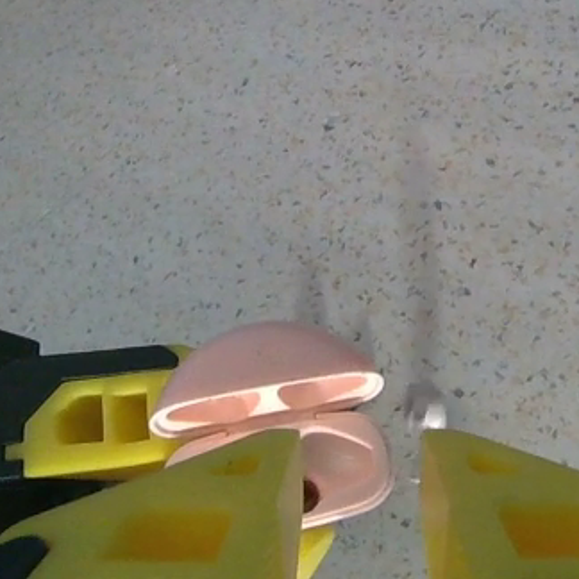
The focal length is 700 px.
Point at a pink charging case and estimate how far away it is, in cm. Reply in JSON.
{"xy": [272, 374], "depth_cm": 13.4}
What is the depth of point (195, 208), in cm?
33.9
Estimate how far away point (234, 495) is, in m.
0.071
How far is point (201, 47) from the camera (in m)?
0.390
